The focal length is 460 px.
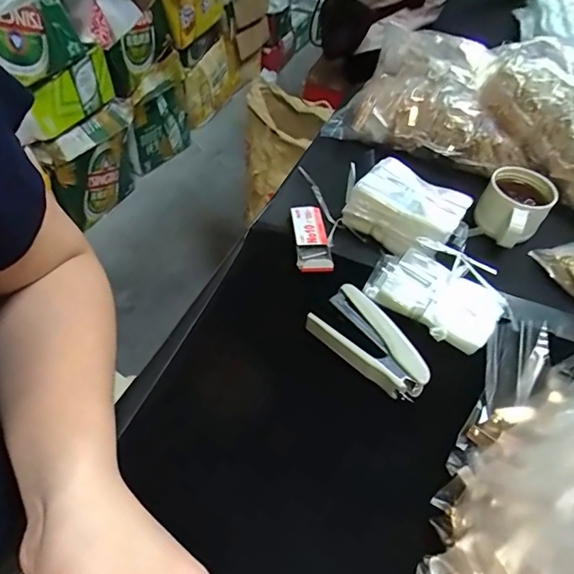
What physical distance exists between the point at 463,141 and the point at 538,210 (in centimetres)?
12.0

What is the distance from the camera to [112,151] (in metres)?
1.382

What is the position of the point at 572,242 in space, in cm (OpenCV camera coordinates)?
(26.7, -4.2, 43.1)

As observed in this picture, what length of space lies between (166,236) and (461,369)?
4.510 feet

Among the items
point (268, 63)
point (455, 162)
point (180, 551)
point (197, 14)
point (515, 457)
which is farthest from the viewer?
point (268, 63)

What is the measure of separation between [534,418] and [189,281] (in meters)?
1.293

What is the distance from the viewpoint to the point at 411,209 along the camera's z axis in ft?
1.326

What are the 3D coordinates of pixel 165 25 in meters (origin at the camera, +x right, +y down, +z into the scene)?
(-0.399, -0.857, 1.510)

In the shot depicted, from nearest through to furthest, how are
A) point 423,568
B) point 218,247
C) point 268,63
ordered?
point 423,568, point 218,247, point 268,63

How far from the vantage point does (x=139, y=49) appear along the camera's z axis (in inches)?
54.96

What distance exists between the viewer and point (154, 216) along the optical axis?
64.27 inches

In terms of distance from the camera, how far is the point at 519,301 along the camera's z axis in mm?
417

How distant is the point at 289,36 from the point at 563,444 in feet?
7.692

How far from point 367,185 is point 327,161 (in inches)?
4.87

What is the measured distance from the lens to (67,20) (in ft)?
3.888

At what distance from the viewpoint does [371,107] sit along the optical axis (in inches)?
20.83

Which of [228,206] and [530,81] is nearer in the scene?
[530,81]

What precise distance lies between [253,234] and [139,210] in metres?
1.345

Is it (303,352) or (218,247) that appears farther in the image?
(218,247)

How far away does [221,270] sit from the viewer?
386 millimetres

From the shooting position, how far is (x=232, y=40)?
6.163 ft

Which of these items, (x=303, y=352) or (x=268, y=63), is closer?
(x=303, y=352)

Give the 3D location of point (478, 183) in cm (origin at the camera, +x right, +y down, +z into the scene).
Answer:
(21.6, -11.6, 51.9)
